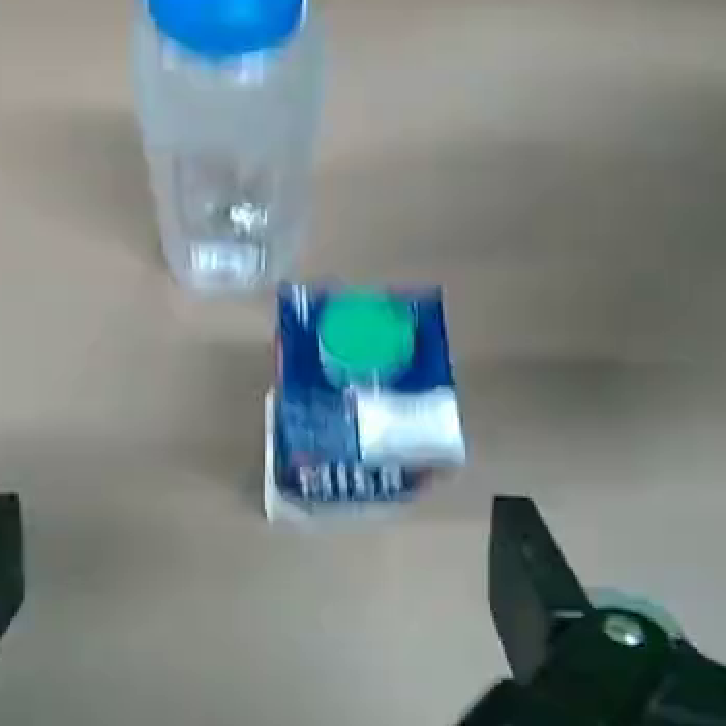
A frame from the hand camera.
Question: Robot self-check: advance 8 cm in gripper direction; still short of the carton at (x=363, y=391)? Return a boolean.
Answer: True

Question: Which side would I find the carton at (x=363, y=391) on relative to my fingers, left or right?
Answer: Right for the carton at (x=363, y=391).

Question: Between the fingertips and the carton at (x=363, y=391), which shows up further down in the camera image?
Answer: The fingertips are further down in the camera image.

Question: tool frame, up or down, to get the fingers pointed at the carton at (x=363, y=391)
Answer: It's down in the gripper's frame.

